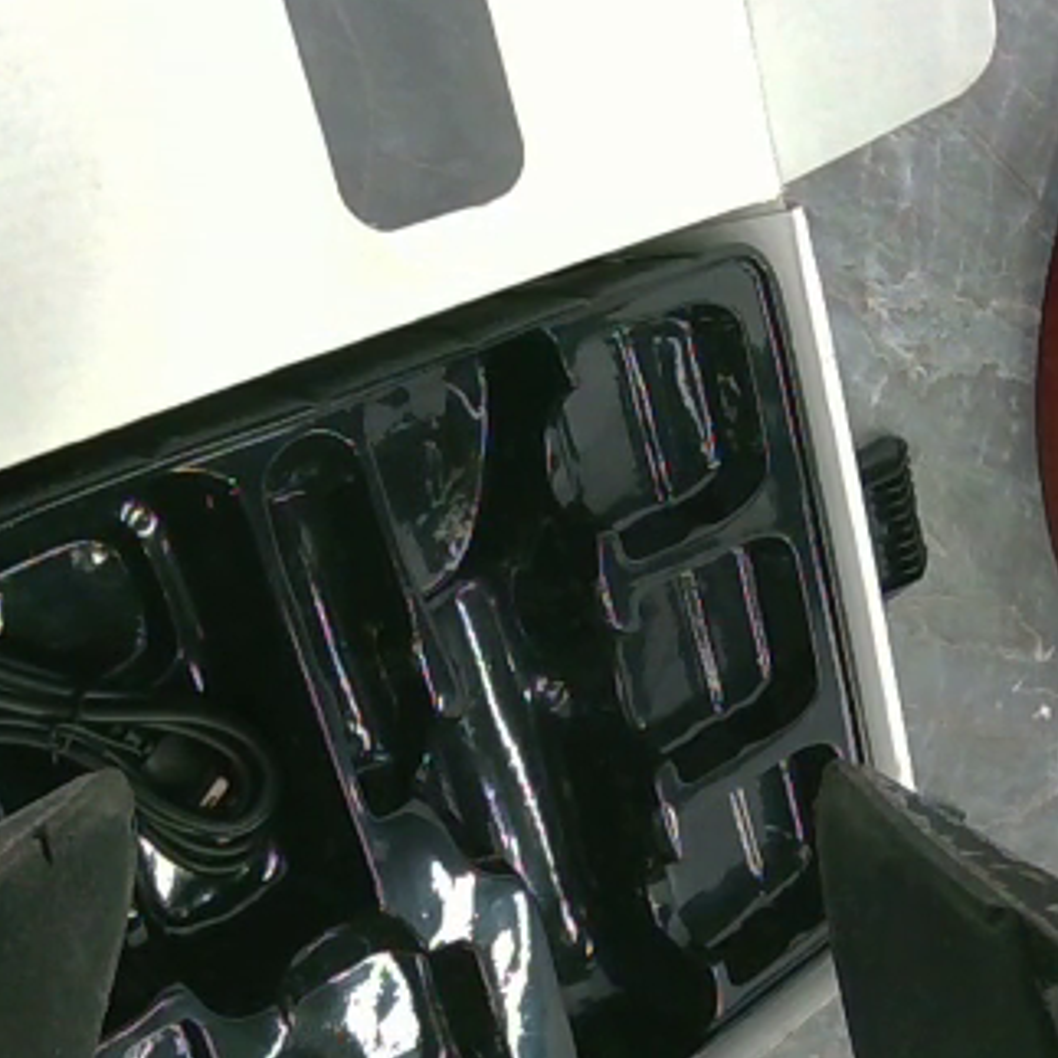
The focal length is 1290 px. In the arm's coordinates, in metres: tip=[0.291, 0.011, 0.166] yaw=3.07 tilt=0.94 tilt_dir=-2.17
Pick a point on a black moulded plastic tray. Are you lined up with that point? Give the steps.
Black moulded plastic tray: at (492, 558)
Where the gripper would land if it went straight down: (122, 671)
Gap right in the picture ≈ 0.084 m
Gap up in the picture ≈ 0.019 m
Picture right, in the arm's axes = (cos(yaw), sin(yaw)) = (cos(3.07), sin(3.07)) = (-0.997, 0.072)
Picture up, in the arm's axes = (-sin(yaw), cos(yaw)) = (-0.072, -0.997)
Move = gap right × picture right + gap up × picture up = 0.084 × (-0.997, 0.072) + 0.019 × (-0.072, -0.997) = (-0.085, -0.013) m
Goal = tip + move = (0.291, 0.011) + (-0.085, -0.013) = (0.206, -0.002) m
Length of the move = √((-0.085)² + (-0.013)²) = 0.086 m
Lined up (within 0.02 m)? 0.086 ≥ 0.02, so no
